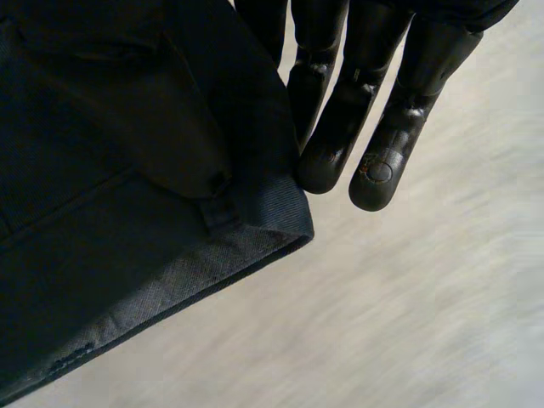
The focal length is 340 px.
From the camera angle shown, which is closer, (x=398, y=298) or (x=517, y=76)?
(x=398, y=298)

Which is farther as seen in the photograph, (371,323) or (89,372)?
(371,323)

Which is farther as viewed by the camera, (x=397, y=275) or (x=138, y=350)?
(x=397, y=275)

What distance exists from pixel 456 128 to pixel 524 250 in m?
0.269

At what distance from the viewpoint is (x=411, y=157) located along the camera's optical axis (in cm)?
61.8

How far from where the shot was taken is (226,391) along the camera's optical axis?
503mm

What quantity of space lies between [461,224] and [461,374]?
0.264 metres

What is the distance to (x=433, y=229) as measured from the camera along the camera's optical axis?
608mm

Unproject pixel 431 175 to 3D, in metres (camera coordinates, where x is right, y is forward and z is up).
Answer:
(0.302, 0.621, 0.048)

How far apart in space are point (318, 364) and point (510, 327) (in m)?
0.377

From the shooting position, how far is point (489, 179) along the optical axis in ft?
2.121

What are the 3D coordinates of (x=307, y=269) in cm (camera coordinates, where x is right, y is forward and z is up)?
(6.3, 55.1, -11.1)

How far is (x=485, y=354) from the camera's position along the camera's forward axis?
1.956ft

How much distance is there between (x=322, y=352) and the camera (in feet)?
1.770

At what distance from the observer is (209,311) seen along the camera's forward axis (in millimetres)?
513

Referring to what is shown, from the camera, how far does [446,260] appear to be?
0.606 metres

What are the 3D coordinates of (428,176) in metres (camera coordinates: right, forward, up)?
(0.297, 0.619, 0.046)

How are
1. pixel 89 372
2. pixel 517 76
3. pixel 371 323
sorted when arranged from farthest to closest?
pixel 517 76 → pixel 371 323 → pixel 89 372

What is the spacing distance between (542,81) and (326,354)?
71.8 cm

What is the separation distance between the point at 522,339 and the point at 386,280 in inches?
11.63

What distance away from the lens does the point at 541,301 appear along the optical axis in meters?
0.636

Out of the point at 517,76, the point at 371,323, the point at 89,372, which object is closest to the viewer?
the point at 89,372

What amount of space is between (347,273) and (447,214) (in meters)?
0.228
